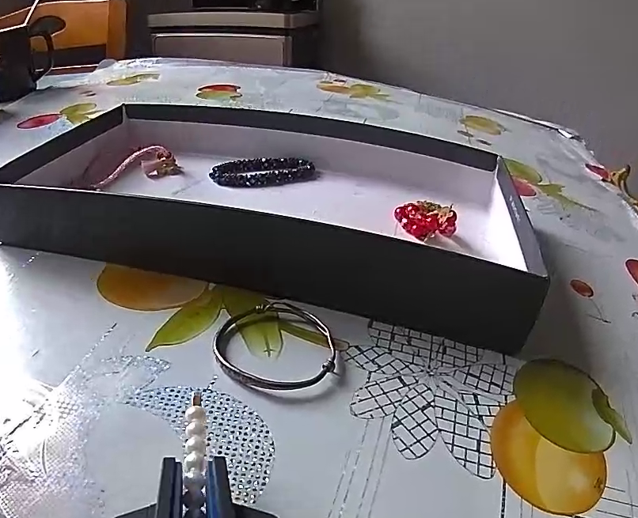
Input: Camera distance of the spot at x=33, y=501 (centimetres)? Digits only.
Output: 11.6
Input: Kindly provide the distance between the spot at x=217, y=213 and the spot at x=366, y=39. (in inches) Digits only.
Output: 54.7
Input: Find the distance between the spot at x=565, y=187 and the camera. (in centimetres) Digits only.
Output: 43.2
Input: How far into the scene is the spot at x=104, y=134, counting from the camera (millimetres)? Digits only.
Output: 341
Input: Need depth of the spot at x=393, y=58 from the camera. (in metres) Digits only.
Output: 1.415
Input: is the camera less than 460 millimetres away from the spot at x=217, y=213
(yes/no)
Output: Yes.
